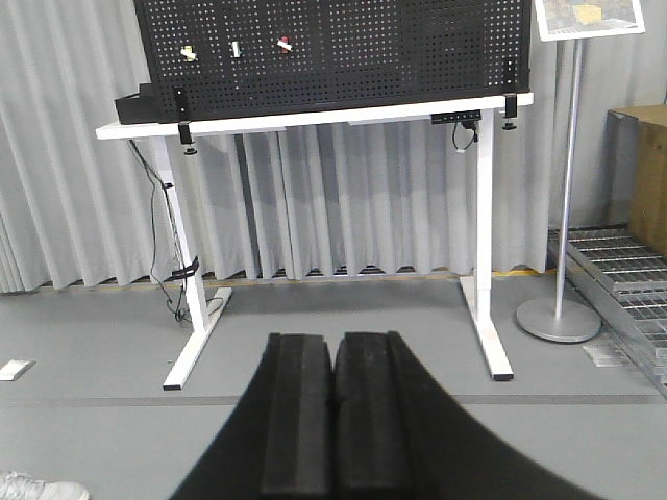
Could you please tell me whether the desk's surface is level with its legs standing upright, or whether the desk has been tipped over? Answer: The desk is standing upright.
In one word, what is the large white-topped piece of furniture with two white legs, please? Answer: Desk
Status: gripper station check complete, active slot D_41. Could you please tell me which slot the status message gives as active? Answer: The active slot is D_41.
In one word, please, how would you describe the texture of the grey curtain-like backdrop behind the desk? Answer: Pleated
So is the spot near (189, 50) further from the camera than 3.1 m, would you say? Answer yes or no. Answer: no
